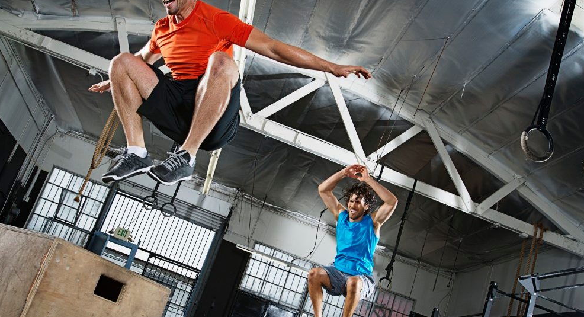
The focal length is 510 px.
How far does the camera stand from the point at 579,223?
679cm

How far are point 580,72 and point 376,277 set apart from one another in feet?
22.1

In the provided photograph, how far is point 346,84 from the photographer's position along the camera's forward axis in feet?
21.1

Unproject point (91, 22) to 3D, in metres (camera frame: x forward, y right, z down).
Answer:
(6.18, -2.47, -1.68)

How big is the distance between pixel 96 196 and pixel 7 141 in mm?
2158

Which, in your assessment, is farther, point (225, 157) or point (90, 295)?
point (225, 157)

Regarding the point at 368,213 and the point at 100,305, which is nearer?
the point at 100,305

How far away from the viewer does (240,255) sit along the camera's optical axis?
1015 cm

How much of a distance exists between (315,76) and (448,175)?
274 centimetres

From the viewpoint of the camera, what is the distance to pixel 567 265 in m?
7.29

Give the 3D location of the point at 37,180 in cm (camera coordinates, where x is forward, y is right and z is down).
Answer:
(947, -485, 42)

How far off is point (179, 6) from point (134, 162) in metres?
0.68

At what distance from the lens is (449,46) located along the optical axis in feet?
17.4

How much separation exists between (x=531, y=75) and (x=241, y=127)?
12.7 feet

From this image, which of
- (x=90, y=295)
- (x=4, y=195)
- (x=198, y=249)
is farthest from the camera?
(x=198, y=249)

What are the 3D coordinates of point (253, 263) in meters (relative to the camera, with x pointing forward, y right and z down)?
(10.22, -0.79, 2.12)

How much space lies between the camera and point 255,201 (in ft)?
34.5

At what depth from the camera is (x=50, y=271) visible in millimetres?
1858

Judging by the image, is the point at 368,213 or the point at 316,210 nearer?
the point at 368,213

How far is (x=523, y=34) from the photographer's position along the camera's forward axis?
4.81 metres

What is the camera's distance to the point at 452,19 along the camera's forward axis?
496 cm

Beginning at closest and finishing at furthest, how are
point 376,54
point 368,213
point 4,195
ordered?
point 368,213 < point 376,54 < point 4,195

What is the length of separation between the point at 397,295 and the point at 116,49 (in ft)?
24.5
